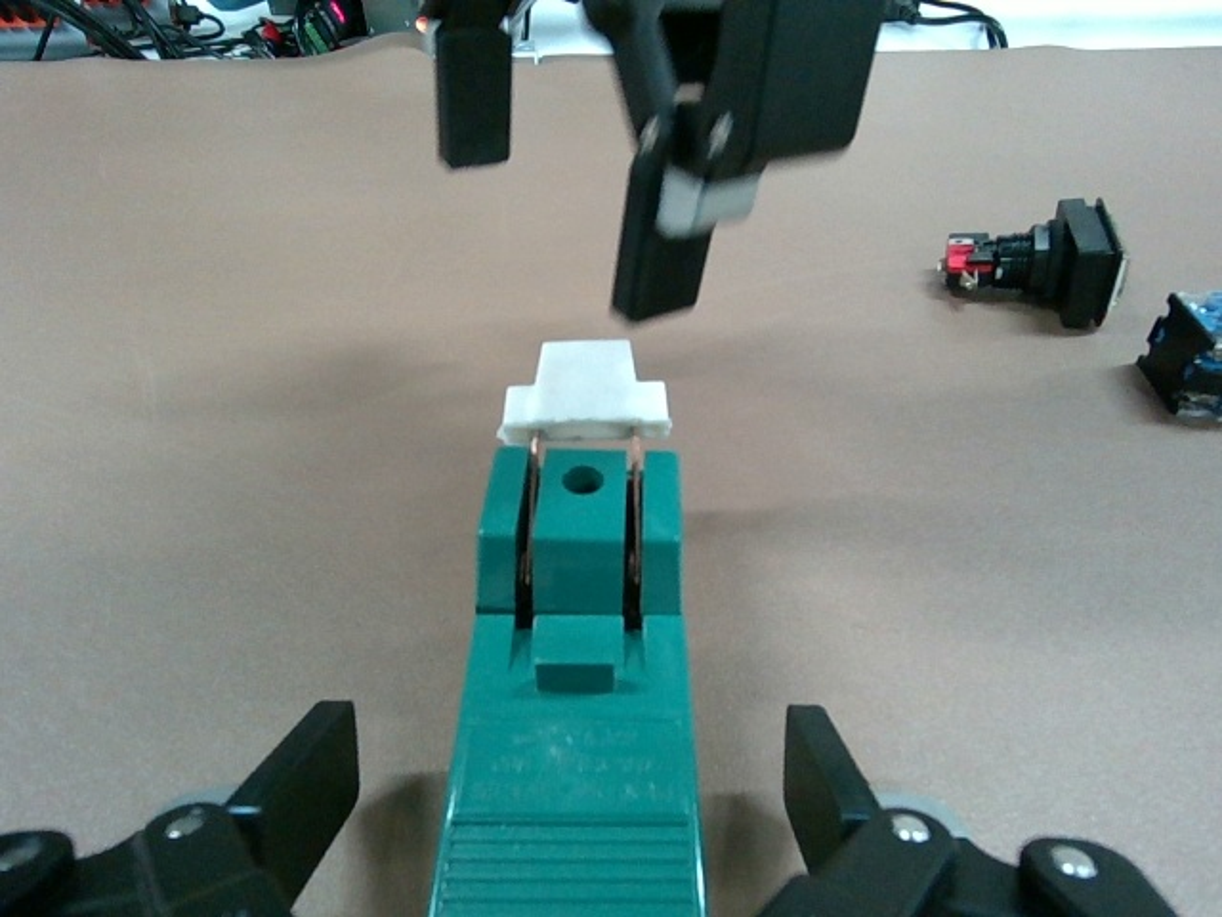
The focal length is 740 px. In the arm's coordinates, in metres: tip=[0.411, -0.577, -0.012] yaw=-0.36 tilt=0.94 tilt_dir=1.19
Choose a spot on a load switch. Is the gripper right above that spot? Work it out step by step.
Load switch: at (573, 698)
Spot straight below the gripper: (570, 746)
Error right in the image ~ 0.002 m
Error up in the image ~ -0.008 m, ignoring height (the point only appears above the landing spot because of the viewpoint)
Image right, in the arm's axes = (cos(yaw), sin(yaw)) = (cos(-0.36), sin(-0.36)) = (0.936, -0.352)
Image up, in the arm's axes = (-sin(yaw), cos(yaw)) = (0.352, 0.936)
Move = error right * image right + error up * image up = 0.002 * (0.936, -0.352) + (-0.008) * (0.352, 0.936) = (-0.001, -0.008) m
Target = tip + move = (0.411, -0.577) + (-0.001, -0.008) = (0.410, -0.585) m
Distance to move = sqrt((-0.001)**2 + (-0.008)**2) = 0.008 m
Lined up (within 0.02 m)? 0.008 < 0.02, so yes
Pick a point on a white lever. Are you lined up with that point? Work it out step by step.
White lever: at (587, 394)
Spot straight below the gripper: (570, 746)
Error right in the image ~ 0.003 m
Error up in the image ~ 0.065 m
Image right, in the arm's axes = (cos(yaw), sin(yaw)) = (cos(-0.36), sin(-0.36)) = (0.936, -0.352)
Image up, in the arm's axes = (-sin(yaw), cos(yaw)) = (0.352, 0.936)
Move = error right * image right + error up * image up = 0.003 * (0.936, -0.352) + 0.065 * (0.352, 0.936) = (0.026, 0.060) m
Target = tip + move = (0.411, -0.577) + (0.026, 0.060) = (0.437, -0.517) m
Distance to move = sqrt(0.026**2 + 0.060**2) = 0.065 m
Lined up (within 0.02 m)? 0.065 >= 0.02, so no
